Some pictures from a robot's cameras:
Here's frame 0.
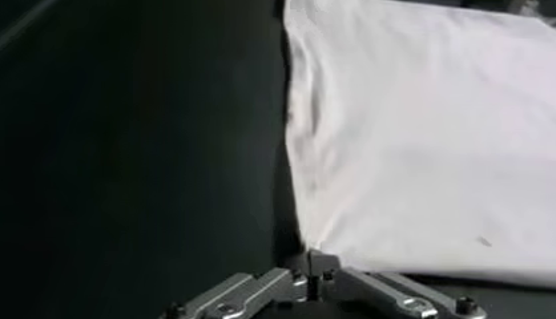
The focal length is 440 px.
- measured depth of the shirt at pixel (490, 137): 14 inches
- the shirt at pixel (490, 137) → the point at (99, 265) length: 12 inches
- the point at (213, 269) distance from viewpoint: 9 inches
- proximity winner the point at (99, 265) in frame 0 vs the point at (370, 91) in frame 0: The point at (99, 265) in frame 0
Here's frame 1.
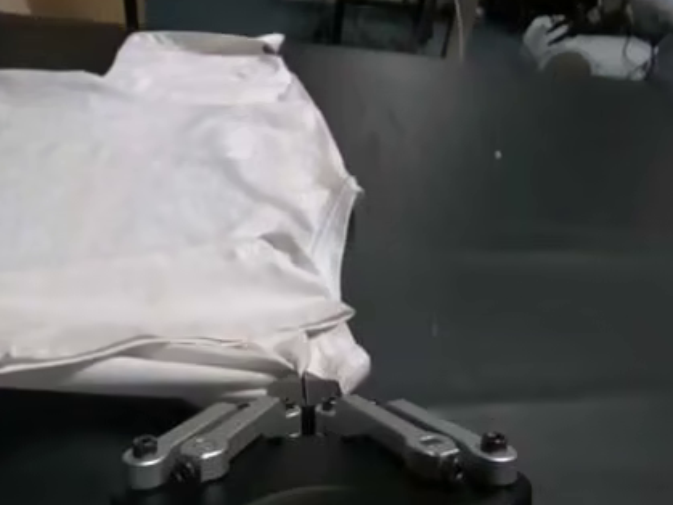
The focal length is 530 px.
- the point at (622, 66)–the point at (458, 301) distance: 101 inches
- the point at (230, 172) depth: 14 inches
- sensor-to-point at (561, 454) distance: 11 inches
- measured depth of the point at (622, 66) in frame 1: 97 inches
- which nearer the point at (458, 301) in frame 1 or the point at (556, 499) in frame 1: The point at (556, 499) in frame 1
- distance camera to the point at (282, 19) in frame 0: 18 inches
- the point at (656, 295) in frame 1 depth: 14 inches
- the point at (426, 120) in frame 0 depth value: 14 inches
